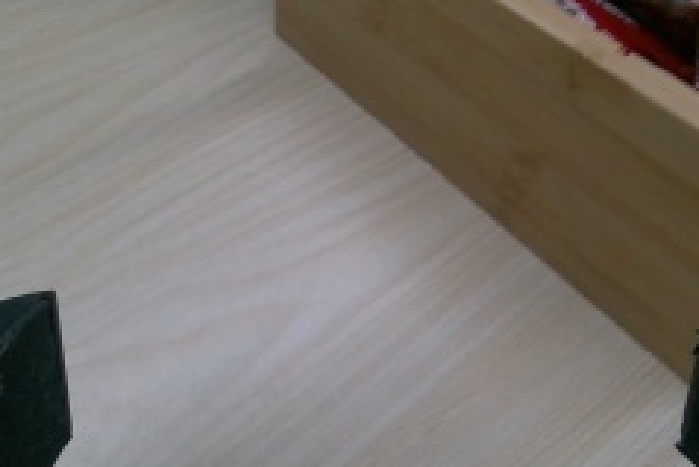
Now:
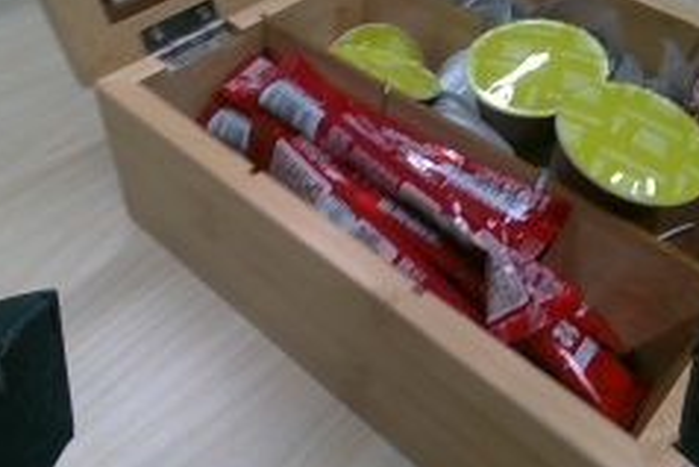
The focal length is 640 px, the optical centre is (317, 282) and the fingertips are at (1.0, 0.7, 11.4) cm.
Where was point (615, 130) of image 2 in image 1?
out of view
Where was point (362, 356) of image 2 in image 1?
[534, 142]
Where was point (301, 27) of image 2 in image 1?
out of view
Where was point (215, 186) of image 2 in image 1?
out of view
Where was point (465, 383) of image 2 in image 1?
[668, 144]
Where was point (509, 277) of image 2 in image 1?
out of view
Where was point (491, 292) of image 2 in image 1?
out of view
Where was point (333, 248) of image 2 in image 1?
[532, 10]
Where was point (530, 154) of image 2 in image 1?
out of view
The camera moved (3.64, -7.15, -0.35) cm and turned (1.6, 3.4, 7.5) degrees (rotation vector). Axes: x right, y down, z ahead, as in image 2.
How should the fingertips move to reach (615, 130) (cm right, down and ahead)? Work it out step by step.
Same point in image 1: out of view, so can't triangulate
Depth by eye ≈ 21.0 cm
Right of the camera = (x - centre x) * depth / focal length = (615 - 317) * 21.0 / 640 = 9.8 cm
Down from the camera = (y - centre y) * depth / focal length = (130 - 282) * 21.0 / 640 = -5.0 cm
Offset = (right, down, depth) - fingertips = (9.8, -5.0, 21.0) - (1.0, 0.7, 11.4) = (8.8, -5.7, 9.6) cm
Would closing now pinch that exact spot? no
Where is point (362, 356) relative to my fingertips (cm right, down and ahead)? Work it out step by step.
Same point in image 1: (534, 142)
Lens distortion: small
Without the rotation = (534, 142) rotated by (-1.6, -3.4, -7.5) degrees = (473, 139)
Parallax in y = 139 - 356 = -217 px
Pixels from centre = 139 - 282 = -143 px
Depth = (focal length * move down - pixels from centre * move ahead) / parallax = (640 * (-7.15) - (-143) * (-0.35)) / (-217) = (-4576 - 50.05) / (-217) = -4626.05 / (-217) = 21.3 cm
Right of the camera = (x - centre x) * depth / focal length = (362 - 317) * 21.3 / 640 = 1.5 cm
Down from the camera = (y - centre y) * depth / focal length = (356 - 282) * 21.3 / 640 = 2.5 cm
Offset = (right, down, depth) - fingertips = (1.5, 2.5, 21.3) - (1.0, 0.7, 11.4) = (0.5, 1.8, 9.9) cm
Would closing now pinch that exact spot? no
